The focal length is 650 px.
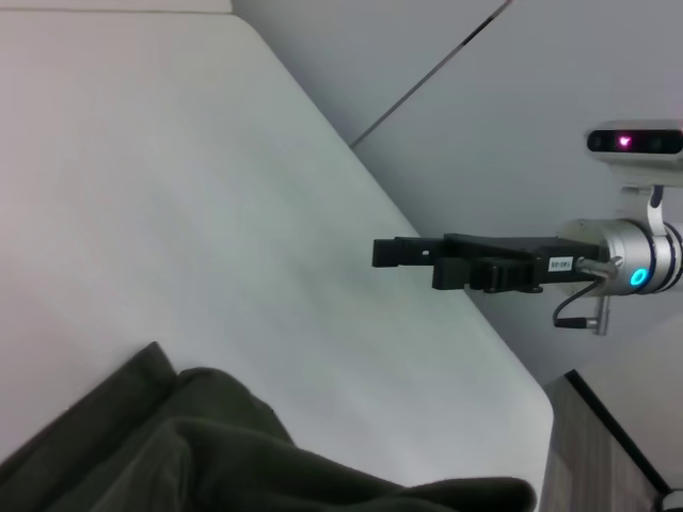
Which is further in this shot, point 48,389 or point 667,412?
point 667,412

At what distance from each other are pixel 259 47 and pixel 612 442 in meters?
2.44

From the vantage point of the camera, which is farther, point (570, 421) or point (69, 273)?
point (570, 421)

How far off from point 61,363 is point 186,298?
0.342 ft

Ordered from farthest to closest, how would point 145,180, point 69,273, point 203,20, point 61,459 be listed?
point 203,20
point 145,180
point 69,273
point 61,459

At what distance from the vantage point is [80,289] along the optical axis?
37.6 cm

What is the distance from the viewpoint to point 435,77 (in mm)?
751

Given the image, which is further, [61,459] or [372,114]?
[372,114]

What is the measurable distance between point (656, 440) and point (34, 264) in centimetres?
260.2

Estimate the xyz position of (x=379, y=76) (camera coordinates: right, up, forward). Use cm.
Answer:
(5.3, 21.9, 77.4)

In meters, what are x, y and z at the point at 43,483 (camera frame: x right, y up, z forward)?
(-0.131, -0.101, 0.295)

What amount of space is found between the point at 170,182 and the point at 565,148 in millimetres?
453

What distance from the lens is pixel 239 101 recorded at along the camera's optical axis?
25.22 inches

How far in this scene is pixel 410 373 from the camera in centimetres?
57.3

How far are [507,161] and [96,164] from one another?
47.9 centimetres

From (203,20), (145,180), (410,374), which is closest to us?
(145,180)

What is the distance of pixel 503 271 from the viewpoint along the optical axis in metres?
0.38

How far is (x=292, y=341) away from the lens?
48.4 cm

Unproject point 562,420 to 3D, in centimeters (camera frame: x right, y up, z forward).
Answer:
(84.1, -59.1, 241.4)

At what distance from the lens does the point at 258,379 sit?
435 millimetres

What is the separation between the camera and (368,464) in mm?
464

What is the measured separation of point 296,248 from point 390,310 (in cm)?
11.7

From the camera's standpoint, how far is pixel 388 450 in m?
0.49
